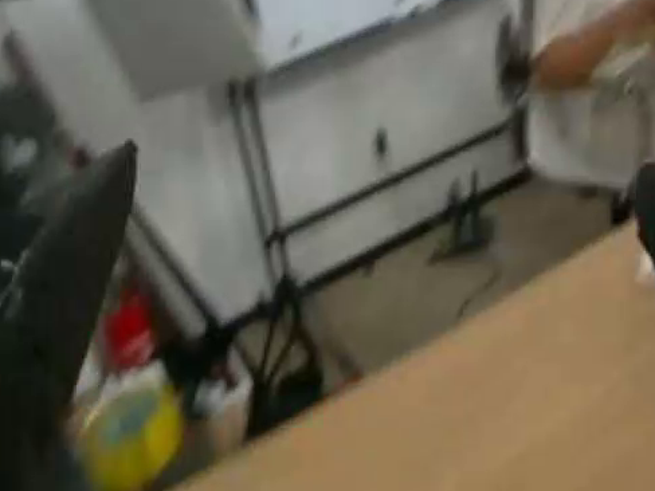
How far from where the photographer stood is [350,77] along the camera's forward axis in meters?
3.13

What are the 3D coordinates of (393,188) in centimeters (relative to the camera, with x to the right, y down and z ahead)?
(33.6, -22.1, 326.9)

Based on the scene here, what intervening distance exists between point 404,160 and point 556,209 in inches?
29.63

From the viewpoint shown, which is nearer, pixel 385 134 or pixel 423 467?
pixel 423 467

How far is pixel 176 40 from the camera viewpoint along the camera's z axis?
1.66 metres

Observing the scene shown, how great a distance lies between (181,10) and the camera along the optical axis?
1.59m

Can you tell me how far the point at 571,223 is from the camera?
9.823 ft

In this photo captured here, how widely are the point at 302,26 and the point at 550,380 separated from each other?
2.40m

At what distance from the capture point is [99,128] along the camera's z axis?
9.001ft

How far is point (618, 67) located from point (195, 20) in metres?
1.11

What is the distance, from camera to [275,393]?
92.57 inches

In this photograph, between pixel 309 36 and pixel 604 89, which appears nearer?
pixel 604 89

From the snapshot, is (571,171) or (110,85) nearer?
(571,171)

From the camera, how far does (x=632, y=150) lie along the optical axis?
1.80 m

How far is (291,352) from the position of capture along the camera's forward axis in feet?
8.40

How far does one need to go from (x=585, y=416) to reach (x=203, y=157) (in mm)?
2527

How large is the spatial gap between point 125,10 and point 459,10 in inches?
81.30

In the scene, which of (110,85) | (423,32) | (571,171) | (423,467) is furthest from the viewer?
(423,32)

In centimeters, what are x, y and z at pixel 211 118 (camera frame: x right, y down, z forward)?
(-51.0, -42.9, 290.5)

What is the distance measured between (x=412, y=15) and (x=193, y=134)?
42.84 inches

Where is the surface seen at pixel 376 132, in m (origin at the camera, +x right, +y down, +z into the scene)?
(0.247, -0.427, 3.224)

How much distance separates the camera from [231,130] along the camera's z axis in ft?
9.63

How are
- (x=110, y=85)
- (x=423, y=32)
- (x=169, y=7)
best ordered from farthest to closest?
(x=423, y=32) → (x=110, y=85) → (x=169, y=7)
